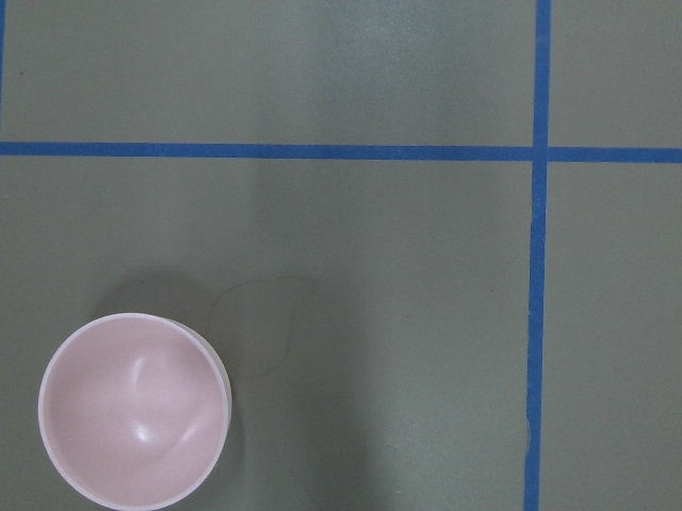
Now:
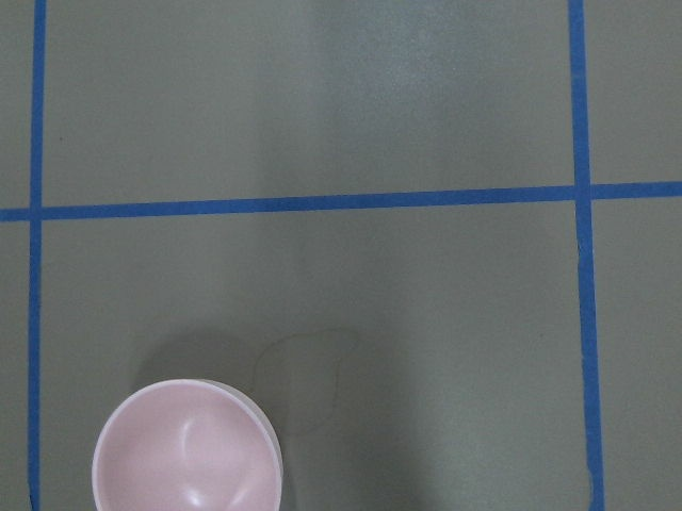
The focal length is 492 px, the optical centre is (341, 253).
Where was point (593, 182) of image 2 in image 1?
[550, 144]
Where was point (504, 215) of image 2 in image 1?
[463, 172]
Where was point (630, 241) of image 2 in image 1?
[581, 203]
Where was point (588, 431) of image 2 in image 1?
[529, 384]
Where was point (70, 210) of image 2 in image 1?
[32, 144]
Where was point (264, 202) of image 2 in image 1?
[229, 147]
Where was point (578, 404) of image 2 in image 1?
[521, 357]
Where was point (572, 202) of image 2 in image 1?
[529, 163]
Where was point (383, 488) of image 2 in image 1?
[329, 431]
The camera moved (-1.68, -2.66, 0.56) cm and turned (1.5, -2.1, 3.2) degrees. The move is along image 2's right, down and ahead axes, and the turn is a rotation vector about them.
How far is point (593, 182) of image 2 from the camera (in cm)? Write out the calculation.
In image 1: (550, 144)
Lens distortion: small
Without the rotation = (550, 144) rotated by (-1.5, 2.1, -3.2) degrees = (564, 144)
Shift in y = 144 - 182 = -38 px
Pixels from centre = 144 - 253 = -109 px
Depth = (focal length * move down - pixels from centre * move ahead) / shift = (492 * (-2.66) - (-109) * 0.56) / (-38) = (-1308.72 - (-61.04)) / (-38) = -1247.68 / (-38) = 32.8 cm
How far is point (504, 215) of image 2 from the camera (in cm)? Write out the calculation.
In image 1: (463, 172)
Lens distortion: small
Without the rotation = (463, 172) rotated by (-1.5, 2.1, -3.2) degrees = (477, 177)
Shift in y = 177 - 215 = -38 px
Pixels from centre = 177 - 253 = -76 px
Depth = (focal length * move down - pixels from centre * move ahead) / shift = (492 * (-2.66) - (-76) * 0.56) / (-38) = (-1308.72 - (-42.56)) / (-38) = -1266.16 / (-38) = 33.3 cm
